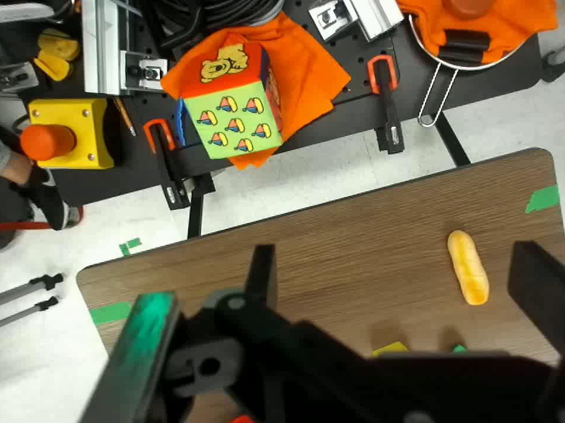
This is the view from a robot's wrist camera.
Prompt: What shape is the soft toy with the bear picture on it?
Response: A cube

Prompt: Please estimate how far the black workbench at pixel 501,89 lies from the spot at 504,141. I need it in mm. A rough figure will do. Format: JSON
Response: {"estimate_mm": 829}

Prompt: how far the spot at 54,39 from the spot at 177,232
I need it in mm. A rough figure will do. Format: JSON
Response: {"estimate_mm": 894}

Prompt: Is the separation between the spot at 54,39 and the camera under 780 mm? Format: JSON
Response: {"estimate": true}

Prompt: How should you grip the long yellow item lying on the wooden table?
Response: Gently, across its narrow middle

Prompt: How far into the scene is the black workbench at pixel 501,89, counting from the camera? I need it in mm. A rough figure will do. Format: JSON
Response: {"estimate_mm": 480}

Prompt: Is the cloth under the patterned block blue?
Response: No, the cloth is orange.

